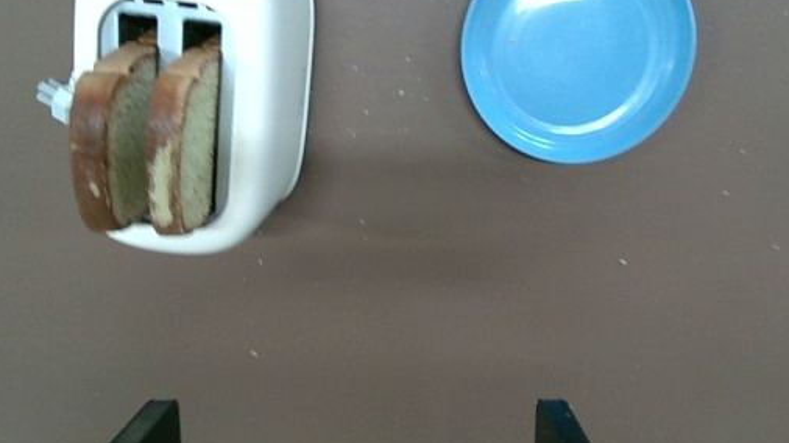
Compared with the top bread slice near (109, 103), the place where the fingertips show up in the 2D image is lower.
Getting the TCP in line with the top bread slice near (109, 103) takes 0.147 m left and 0.092 m up.
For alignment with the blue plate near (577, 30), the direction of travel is right.
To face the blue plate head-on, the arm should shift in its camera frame up.
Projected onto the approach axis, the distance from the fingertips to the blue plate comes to 0.380 m.
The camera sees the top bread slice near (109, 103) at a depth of 0.326 m.
